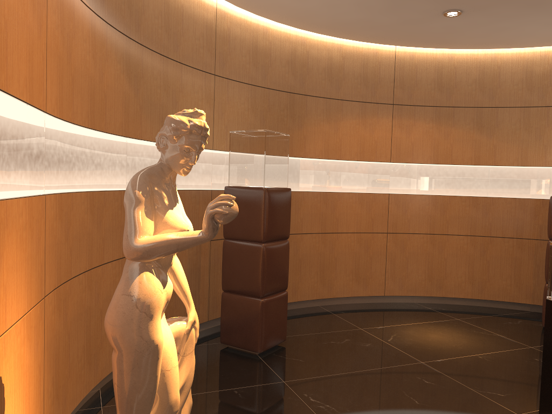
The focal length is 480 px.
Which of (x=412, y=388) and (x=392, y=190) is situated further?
(x=392, y=190)

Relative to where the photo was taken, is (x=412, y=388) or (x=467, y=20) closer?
(x=412, y=388)

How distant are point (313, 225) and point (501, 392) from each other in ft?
9.27

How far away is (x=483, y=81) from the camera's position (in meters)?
6.14

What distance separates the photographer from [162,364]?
1949 millimetres

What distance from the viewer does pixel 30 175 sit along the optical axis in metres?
2.13

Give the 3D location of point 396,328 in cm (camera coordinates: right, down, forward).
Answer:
(132, 132, 523)

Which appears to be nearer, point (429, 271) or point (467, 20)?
point (467, 20)

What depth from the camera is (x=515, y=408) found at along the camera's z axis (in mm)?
3398

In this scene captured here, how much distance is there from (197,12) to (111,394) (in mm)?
3380

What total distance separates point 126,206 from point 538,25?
16.7ft

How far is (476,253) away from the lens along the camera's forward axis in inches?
246

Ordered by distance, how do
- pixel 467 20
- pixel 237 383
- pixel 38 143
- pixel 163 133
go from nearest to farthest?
pixel 163 133, pixel 38 143, pixel 237 383, pixel 467 20

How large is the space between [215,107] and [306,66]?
58.1 inches

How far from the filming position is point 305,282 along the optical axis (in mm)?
5880

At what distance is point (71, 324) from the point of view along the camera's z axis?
287 centimetres

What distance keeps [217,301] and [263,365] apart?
1.15 m

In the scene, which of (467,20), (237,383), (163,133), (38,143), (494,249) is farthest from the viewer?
(494,249)

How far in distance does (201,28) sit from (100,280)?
8.51 ft

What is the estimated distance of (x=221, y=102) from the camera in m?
4.87

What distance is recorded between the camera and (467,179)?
6230 millimetres

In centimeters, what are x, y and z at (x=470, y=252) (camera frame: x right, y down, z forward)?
(255, 59, 626)

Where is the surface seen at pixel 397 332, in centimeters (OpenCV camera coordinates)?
(128, 133, 508)
